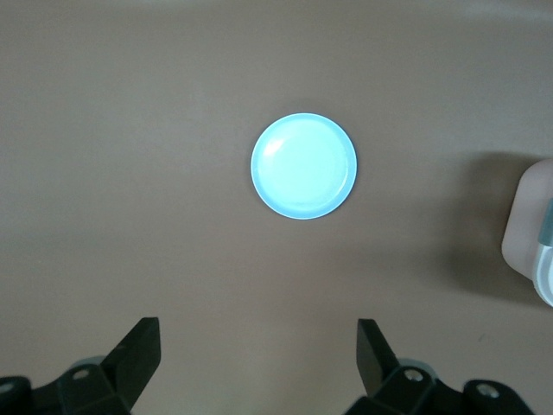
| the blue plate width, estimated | 19 cm. |
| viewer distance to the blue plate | 60 cm. |
